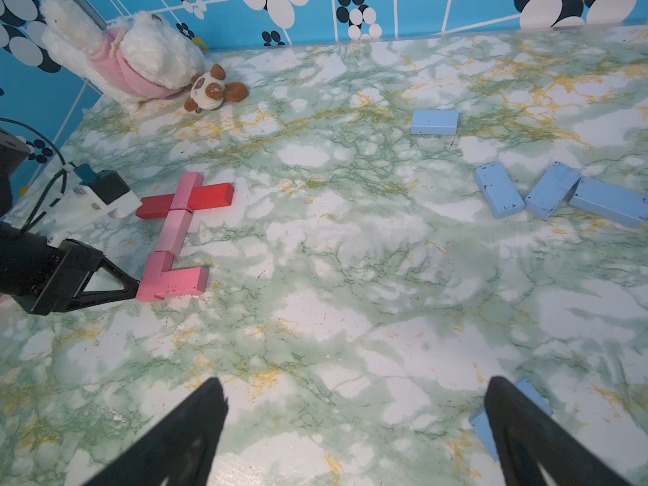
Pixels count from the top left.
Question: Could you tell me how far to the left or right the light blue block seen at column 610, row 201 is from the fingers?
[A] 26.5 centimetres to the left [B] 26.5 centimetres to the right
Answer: [B] 26.5 centimetres to the right

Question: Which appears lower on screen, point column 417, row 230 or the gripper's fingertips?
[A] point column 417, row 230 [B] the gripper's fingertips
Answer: [B] the gripper's fingertips

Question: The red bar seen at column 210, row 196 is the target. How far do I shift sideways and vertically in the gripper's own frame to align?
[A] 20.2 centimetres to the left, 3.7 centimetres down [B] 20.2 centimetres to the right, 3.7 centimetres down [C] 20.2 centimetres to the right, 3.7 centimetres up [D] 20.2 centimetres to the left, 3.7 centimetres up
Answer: [A] 20.2 centimetres to the left, 3.7 centimetres down

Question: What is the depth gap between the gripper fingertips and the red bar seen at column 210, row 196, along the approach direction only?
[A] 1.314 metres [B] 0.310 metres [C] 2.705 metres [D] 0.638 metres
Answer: [B] 0.310 metres

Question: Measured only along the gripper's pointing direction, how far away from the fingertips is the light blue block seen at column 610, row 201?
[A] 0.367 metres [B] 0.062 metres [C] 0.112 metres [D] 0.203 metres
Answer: [D] 0.203 metres

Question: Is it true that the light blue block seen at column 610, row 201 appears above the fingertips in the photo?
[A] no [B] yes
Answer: [B] yes

